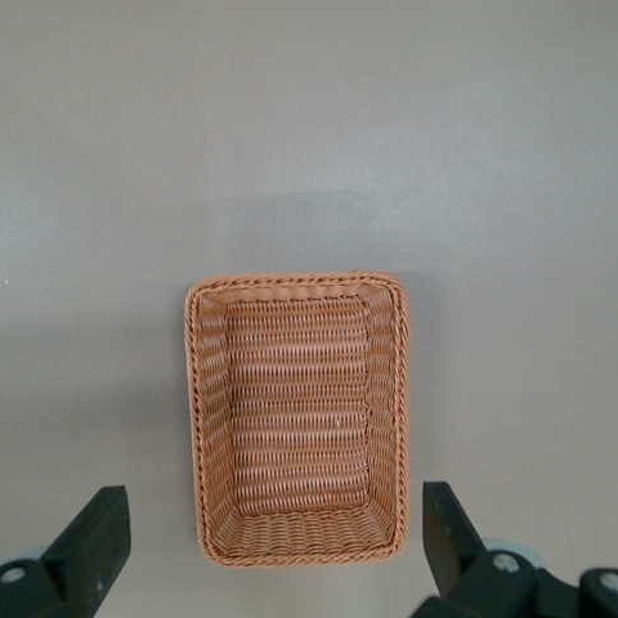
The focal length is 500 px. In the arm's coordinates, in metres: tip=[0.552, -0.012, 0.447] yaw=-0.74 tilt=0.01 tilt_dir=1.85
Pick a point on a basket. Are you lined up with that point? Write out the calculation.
Basket: at (296, 357)
Spot straight below the gripper: (301, 321)
Gap right in the picture ≈ -0.007 m
Gap up in the picture ≈ -0.043 m
Picture right, in the arm's axes = (cos(yaw), sin(yaw)) = (cos(-0.74), sin(-0.74)) = (0.738, -0.674)
Picture up, in the arm's axes = (-sin(yaw), cos(yaw)) = (0.674, 0.738)
Move = gap right * picture right + gap up * picture up = -0.007 * (0.738, -0.674) + (-0.043) * (0.674, 0.738) = (-0.034, -0.027) m
Goal = tip + move = (0.552, -0.012) + (-0.034, -0.027) = (0.518, -0.039) m
Distance to move = sqrt((-0.034)^2 + (-0.027)^2) = 0.043 m
Lined up (within 0.02 m)? 0.043 >= 0.02, so no
